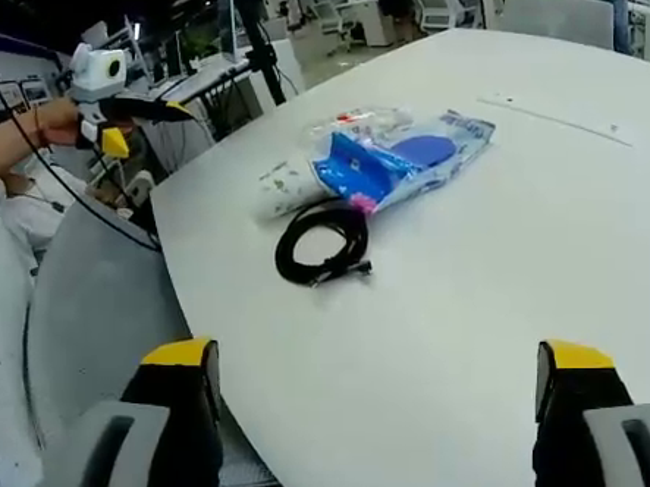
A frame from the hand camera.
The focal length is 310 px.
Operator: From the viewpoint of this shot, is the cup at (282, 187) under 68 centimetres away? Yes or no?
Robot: yes
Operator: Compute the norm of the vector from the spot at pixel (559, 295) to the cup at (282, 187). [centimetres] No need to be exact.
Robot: 31 centimetres
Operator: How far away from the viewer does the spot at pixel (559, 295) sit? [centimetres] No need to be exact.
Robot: 20 centimetres
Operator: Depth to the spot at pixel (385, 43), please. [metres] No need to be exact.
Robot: 3.44 metres
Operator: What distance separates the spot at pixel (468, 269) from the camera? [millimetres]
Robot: 259 millimetres
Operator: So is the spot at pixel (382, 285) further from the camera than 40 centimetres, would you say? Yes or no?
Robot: no
